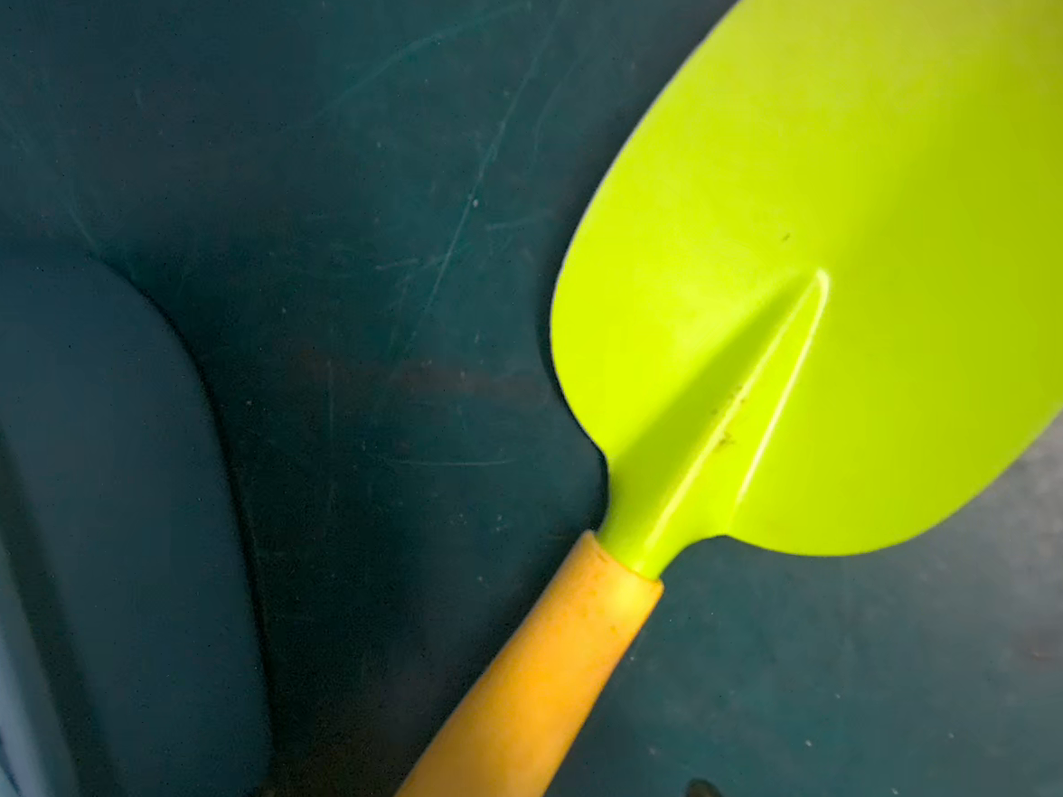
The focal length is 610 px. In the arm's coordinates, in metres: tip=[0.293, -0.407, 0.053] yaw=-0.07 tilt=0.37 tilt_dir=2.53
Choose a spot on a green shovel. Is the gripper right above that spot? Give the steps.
Green shovel: at (937, 238)
Spot straight below the gripper: (509, 703)
Error right in the image ≈ 0.061 m
Error up in the image ≈ 0.075 m
Image right, in the arm's axes = (cos(yaw), sin(yaw)) = (cos(-0.07), sin(-0.07)) = (0.998, -0.070)
Image up, in the arm's axes = (-sin(yaw), cos(yaw)) = (0.070, 0.998)
Move = error right × image right + error up × image up = 0.061 × (0.998, -0.070) + 0.075 × (0.070, 0.998) = (0.066, 0.071) m
Goal = tip + move = (0.293, -0.407) + (0.066, 0.071) = (0.359, -0.336) m
Distance to move = √(0.066² + 0.071²) = 0.097 m
Lined up (within 0.02 m)? 0.097 ≥ 0.02, so no
